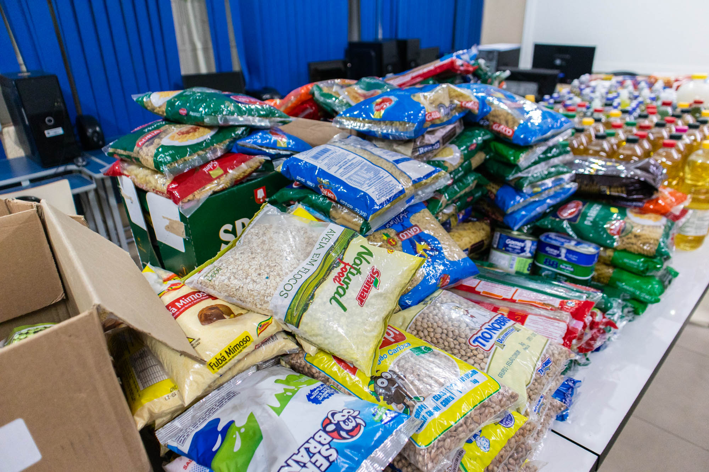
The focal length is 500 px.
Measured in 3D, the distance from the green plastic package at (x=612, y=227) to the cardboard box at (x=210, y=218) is six hundred forty-two millimetres.
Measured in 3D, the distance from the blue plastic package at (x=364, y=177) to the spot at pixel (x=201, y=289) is two hundred forty-seven millimetres.
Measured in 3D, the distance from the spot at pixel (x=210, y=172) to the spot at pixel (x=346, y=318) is three hundred millimetres.
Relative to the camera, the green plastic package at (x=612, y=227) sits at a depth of eight hundred thirty-seven millimetres.
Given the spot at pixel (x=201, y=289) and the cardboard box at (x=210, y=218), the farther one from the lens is the cardboard box at (x=210, y=218).
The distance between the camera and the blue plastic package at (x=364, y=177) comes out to six hundred fifty-eight millimetres.
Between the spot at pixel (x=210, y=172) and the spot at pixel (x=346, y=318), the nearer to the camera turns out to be the spot at pixel (x=346, y=318).
